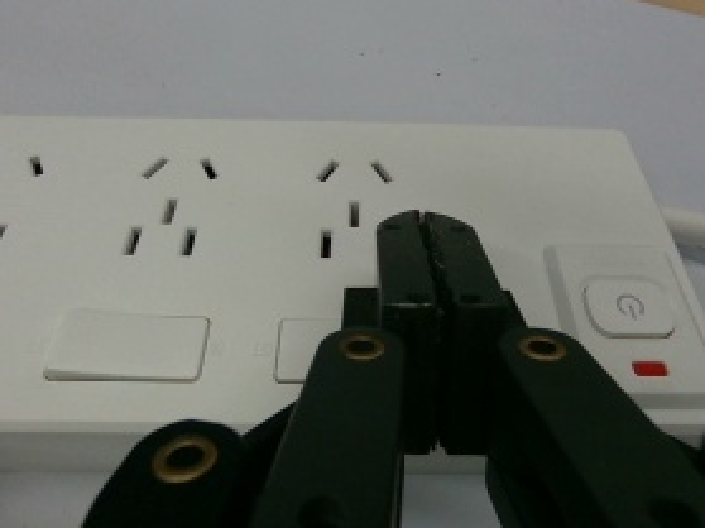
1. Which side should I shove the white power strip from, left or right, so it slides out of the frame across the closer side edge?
right
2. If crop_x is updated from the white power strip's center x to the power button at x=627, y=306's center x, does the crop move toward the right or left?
right
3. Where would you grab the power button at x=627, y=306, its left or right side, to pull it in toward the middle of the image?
left
